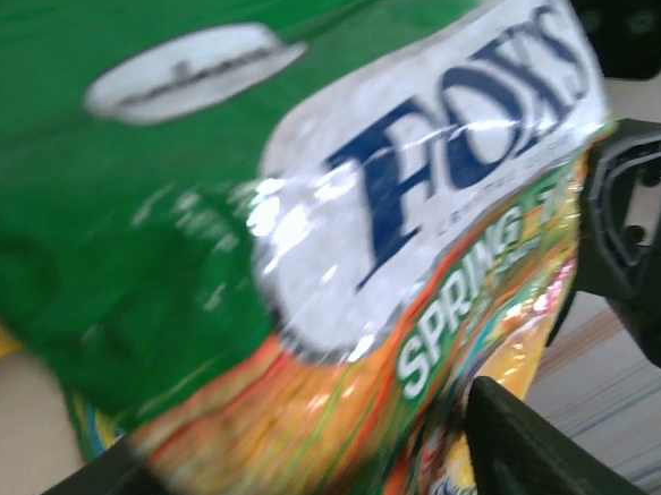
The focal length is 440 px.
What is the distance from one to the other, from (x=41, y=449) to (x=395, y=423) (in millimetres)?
318

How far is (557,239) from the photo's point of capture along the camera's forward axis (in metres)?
0.106

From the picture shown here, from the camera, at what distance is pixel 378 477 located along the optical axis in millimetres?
80

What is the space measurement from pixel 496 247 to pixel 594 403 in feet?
2.284

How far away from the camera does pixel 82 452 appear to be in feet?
1.020

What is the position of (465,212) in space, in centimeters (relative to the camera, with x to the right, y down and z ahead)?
(2.4, -0.6, 7.7)

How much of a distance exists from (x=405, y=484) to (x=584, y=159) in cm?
8.6

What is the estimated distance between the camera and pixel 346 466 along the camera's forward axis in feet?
0.238

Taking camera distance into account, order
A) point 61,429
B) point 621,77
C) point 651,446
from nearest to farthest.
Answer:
1. point 621,77
2. point 61,429
3. point 651,446

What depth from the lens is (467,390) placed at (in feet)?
0.311

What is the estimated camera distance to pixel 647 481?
62.3cm

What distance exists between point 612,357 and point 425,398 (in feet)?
2.179

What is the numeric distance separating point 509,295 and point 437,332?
2.8cm

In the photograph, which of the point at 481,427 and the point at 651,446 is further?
the point at 651,446

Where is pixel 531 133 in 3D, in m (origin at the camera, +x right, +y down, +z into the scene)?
(0.038, -0.022, 0.083)

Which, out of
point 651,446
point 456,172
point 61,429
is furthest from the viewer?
point 651,446

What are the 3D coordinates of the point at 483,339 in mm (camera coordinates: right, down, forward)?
(33, 20, 95)

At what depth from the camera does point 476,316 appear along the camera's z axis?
0.294ft

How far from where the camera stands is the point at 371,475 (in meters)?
0.078

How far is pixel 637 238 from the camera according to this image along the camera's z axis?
0.155 meters

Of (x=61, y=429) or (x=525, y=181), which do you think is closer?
(x=525, y=181)

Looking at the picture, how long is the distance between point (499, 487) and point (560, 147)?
6.8 cm

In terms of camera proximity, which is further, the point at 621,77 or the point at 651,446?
the point at 651,446
